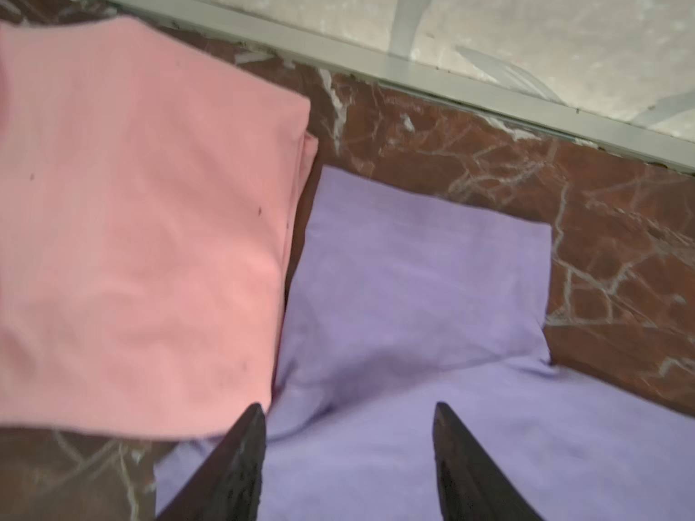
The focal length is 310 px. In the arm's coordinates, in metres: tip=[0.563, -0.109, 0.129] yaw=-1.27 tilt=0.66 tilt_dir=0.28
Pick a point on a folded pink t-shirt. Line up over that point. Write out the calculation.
Folded pink t-shirt: pixel (102, 235)
Spot straight below the gripper: (341, 362)
Offset right in the picture ≈ -0.122 m
Offset up in the picture ≈ 0.068 m
Picture right, in the arm's axes = (cos(yaw), sin(yaw)) = (cos(-1.27), sin(-1.27)) = (0.296, -0.955)
Picture up, in the arm's axes = (-sin(yaw), cos(yaw)) = (0.955, 0.296)
Move = offset right × picture right + offset up × picture up = -0.122 × (0.296, -0.955) + 0.068 × (0.955, 0.296) = (0.029, 0.137) m
New position = tip + move = (0.563, -0.109) + (0.029, 0.137) = (0.592, 0.028) m
Distance to move = √(0.029² + 0.137²) = 0.140 m
Lined up before the move (within 0.02 m)? 0.140 ≥ 0.02, so no
